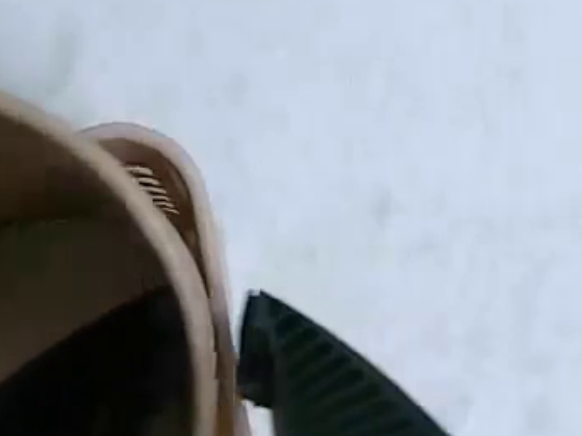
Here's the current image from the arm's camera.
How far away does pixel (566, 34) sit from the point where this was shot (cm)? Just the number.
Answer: 30.7
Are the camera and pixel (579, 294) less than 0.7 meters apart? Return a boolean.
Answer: True
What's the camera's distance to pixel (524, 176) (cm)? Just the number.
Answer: 30.3
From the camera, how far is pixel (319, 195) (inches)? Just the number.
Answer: 11.8
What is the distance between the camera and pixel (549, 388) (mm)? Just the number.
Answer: 302
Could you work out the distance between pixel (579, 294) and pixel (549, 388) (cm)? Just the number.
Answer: 3.7
